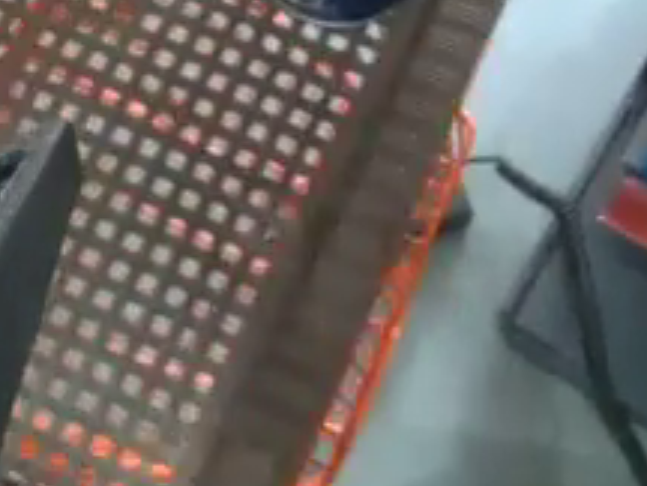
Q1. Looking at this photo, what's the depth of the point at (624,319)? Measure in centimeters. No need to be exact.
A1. About 108 centimeters from the camera.

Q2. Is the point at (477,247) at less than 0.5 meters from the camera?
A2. no

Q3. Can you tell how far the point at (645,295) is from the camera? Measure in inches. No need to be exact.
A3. Roughly 43 inches.

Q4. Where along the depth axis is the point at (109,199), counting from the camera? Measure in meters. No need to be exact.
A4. It's 0.34 meters away.

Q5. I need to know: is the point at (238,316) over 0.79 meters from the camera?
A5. no

